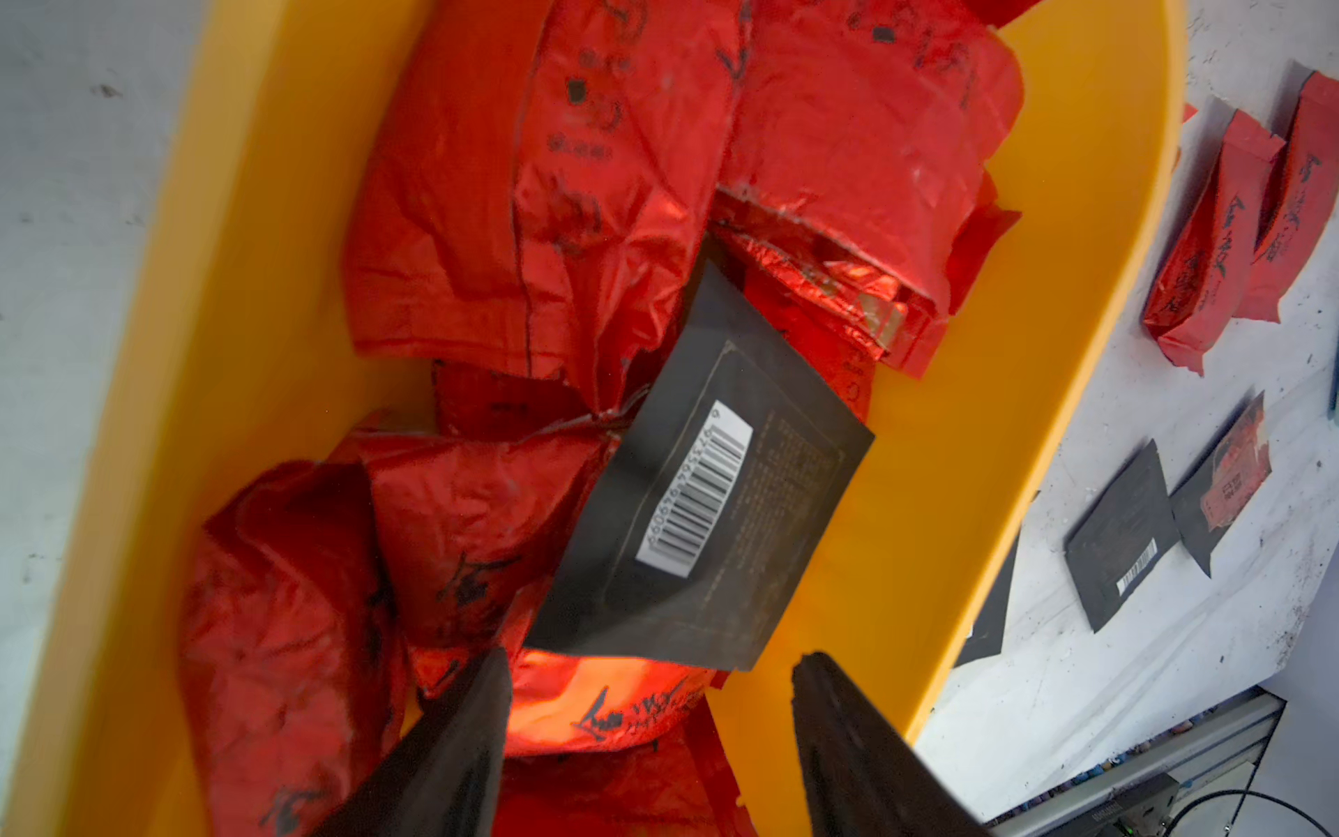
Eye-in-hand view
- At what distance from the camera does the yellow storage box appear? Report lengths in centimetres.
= 12.5
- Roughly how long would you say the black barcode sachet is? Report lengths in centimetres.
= 3.4
